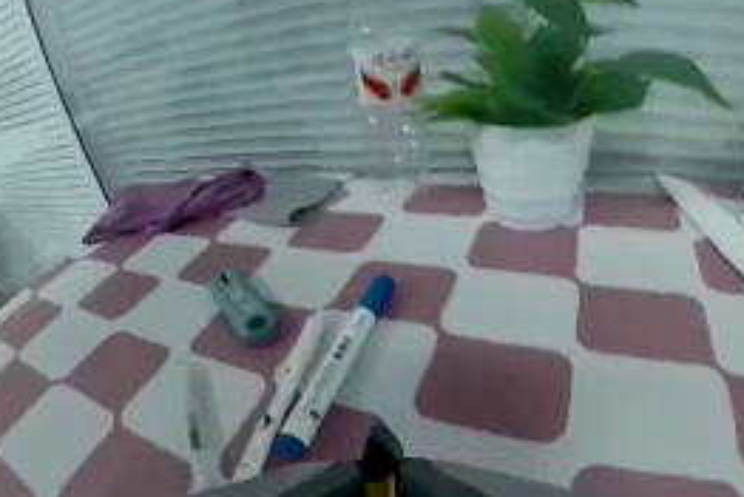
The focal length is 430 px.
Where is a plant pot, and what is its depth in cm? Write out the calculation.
Location: (535, 171)
Endpoints: (480, 179), (582, 173)
Span in pixels = √((582 - 480)² + (179 - 173)²) = 102 px
Real span ≈ 8.2 cm
Distance = focal length × real span / span in pixels = 430 × 8.2 / 102 = 34.6 cm
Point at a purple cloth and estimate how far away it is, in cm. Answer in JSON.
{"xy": [174, 203], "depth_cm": 47.9}
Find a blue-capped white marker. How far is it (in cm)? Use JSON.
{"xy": [319, 393], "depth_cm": 23.5}
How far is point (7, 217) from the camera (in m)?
0.973
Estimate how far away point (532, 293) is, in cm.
29.3
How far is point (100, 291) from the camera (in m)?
0.389
